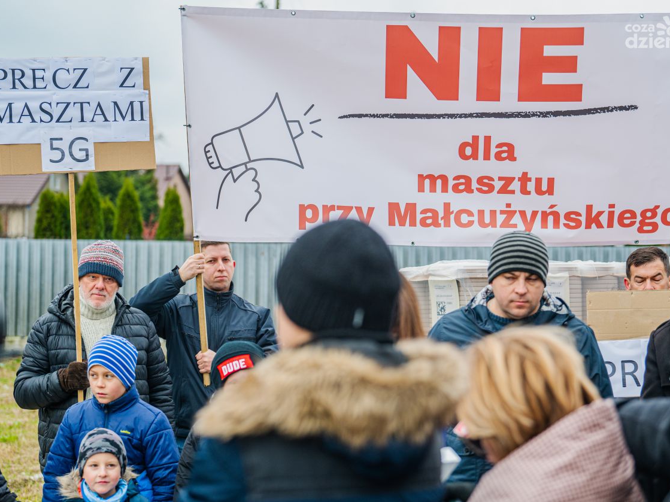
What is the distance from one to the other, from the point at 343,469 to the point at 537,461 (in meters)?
0.46

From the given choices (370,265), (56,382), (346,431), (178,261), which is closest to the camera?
(346,431)

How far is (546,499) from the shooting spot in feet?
4.60

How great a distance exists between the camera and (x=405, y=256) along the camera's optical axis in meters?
12.3

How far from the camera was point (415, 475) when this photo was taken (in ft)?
4.33

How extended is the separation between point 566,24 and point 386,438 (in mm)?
3192

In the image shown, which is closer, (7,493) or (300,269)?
(300,269)

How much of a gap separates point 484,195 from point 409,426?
2.72 m

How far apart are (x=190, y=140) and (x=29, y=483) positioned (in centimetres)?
384

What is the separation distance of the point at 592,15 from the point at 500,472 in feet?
9.85

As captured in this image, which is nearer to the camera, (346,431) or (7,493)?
(346,431)

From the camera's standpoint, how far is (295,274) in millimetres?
1417

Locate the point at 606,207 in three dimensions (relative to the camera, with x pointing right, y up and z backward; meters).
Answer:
(1.44, 0.23, -3.79)

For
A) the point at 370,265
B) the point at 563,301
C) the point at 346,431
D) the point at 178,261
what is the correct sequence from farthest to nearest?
1. the point at 178,261
2. the point at 563,301
3. the point at 370,265
4. the point at 346,431

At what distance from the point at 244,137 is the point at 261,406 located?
2.66 meters

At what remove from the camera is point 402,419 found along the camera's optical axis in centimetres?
121

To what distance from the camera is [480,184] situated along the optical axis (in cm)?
379

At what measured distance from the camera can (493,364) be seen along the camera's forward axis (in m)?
1.58

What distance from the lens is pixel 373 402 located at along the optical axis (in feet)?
3.87

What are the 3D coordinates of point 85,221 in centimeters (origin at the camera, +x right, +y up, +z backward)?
(-775, 91, -2204)

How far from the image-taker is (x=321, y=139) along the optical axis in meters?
3.74

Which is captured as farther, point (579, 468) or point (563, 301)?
point (563, 301)

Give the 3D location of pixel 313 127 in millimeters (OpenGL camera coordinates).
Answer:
(-114, 648, -3739)
